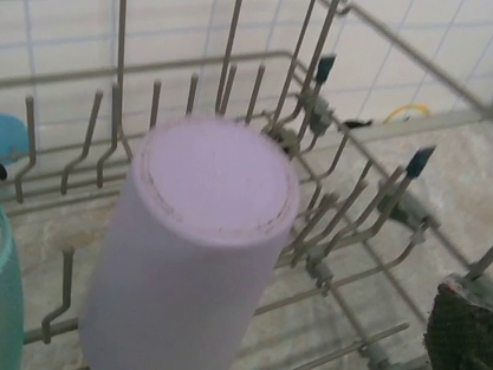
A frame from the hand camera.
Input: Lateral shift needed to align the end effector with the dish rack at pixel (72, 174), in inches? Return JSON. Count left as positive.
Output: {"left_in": 4.3}
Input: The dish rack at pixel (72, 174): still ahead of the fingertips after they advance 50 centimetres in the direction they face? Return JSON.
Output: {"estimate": false}
